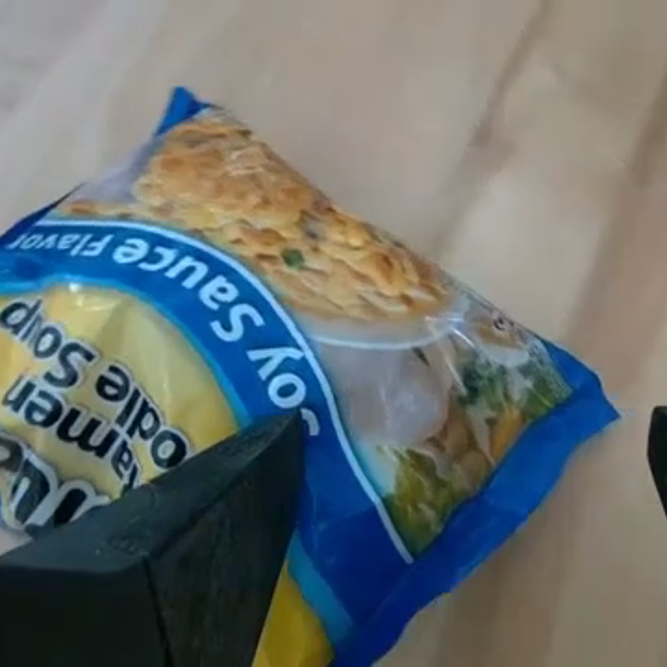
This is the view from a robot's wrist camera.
Operator: Which way is the packet at (226, 371) from the fingertips, left or right, and how far? Use a full sentence.
Robot: The lateral move that lines the hand up with the packet at (226, 371) is 4.6 cm left.
